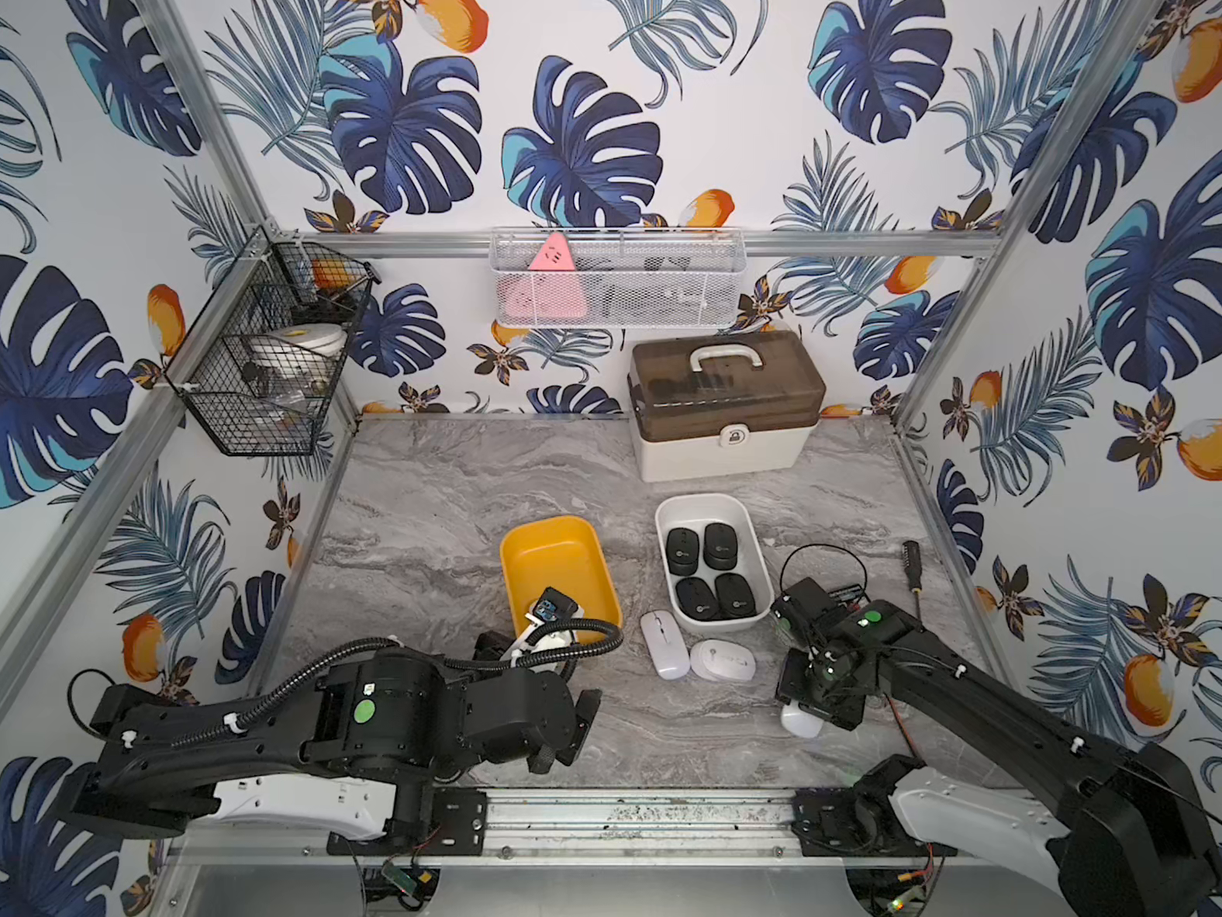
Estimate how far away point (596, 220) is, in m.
0.941
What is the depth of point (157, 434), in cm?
68.4
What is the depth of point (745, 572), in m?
0.987
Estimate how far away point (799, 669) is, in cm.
75.1
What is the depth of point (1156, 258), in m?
0.695
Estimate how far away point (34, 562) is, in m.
0.558
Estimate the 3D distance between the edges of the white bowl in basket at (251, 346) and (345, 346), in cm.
11.9
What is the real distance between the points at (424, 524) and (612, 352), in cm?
49.2
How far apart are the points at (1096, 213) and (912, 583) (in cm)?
59.1
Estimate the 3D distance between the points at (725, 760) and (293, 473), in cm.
87.6
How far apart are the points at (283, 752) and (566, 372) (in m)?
0.877
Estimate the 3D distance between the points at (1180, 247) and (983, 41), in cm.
35.7
